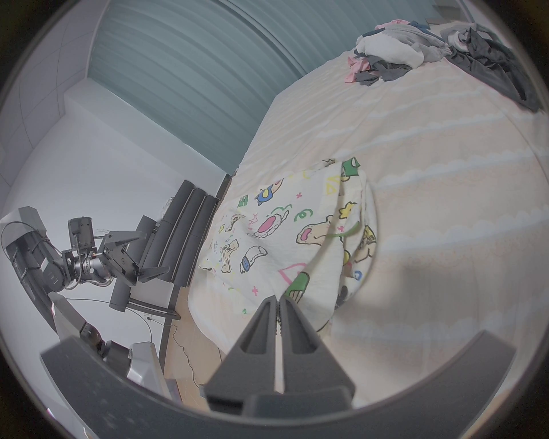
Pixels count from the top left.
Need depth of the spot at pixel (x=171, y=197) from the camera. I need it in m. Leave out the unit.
1.600

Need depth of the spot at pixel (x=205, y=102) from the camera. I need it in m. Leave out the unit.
1.236

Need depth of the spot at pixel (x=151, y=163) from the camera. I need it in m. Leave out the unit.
1.402

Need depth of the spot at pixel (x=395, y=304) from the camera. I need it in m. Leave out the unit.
0.089

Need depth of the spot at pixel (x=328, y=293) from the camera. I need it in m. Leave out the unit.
0.090

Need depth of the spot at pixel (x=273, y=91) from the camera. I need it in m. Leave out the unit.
1.128

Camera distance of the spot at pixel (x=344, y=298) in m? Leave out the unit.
0.094

